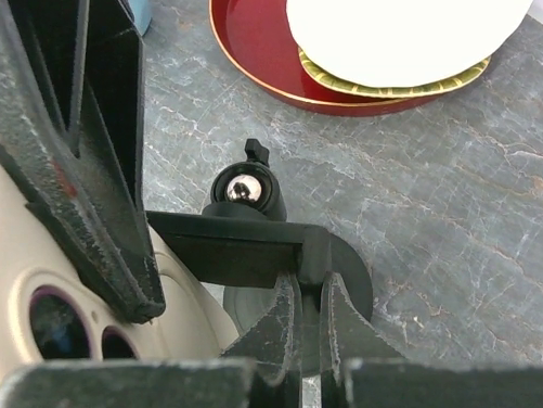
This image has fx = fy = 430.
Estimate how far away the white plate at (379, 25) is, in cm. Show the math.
Actual size: about 18.3 cm
Edges: (291, 26), (517, 26)
Apparent size = 517 - 291 = 226 px
Distance = focal length * actual size / apparent size = 430 * 18.3 / 226 = 34.8 cm
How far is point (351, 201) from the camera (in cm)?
35.2
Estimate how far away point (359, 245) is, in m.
0.336
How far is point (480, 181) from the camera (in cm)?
34.8
